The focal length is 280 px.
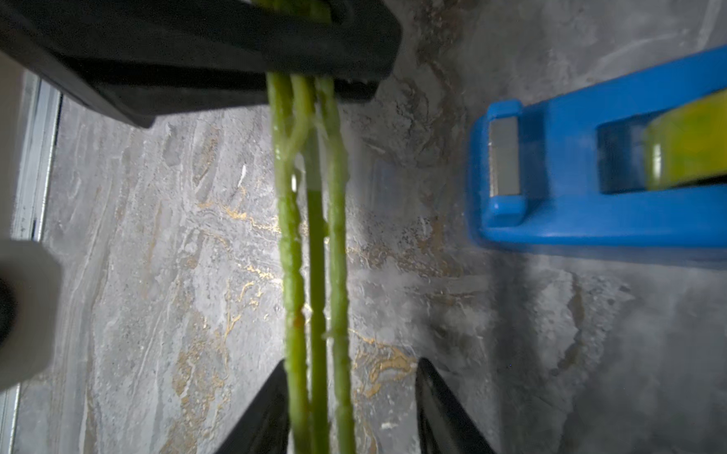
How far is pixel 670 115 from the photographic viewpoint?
0.077 metres

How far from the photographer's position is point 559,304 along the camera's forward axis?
0.388ft

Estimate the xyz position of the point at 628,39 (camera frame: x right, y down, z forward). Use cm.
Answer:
(11.3, -7.5, 12.0)

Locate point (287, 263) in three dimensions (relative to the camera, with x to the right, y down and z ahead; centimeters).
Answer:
(-1.9, 0.8, 6.9)

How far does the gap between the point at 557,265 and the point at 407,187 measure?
0.072 metres

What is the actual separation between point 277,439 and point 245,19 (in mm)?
89

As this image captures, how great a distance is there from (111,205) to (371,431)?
255 mm

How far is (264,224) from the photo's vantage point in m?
0.170

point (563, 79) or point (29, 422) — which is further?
point (29, 422)

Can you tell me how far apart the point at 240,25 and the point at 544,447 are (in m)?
0.167

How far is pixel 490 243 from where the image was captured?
0.422 feet

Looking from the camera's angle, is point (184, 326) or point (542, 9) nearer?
point (542, 9)

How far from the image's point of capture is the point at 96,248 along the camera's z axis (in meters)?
0.223

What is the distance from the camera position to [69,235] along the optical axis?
239 millimetres

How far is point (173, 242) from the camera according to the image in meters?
0.193

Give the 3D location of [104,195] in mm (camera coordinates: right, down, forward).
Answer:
(-220, -25, 228)

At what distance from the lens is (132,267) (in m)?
0.206

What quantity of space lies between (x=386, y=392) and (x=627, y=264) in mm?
113

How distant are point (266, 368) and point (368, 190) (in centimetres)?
11.1

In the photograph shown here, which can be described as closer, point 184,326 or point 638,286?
point 638,286

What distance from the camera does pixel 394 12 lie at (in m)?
0.156

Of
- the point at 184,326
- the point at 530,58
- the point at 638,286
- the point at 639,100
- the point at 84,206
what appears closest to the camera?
the point at 639,100

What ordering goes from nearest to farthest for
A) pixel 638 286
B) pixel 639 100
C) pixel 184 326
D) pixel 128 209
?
pixel 639 100 → pixel 638 286 → pixel 184 326 → pixel 128 209
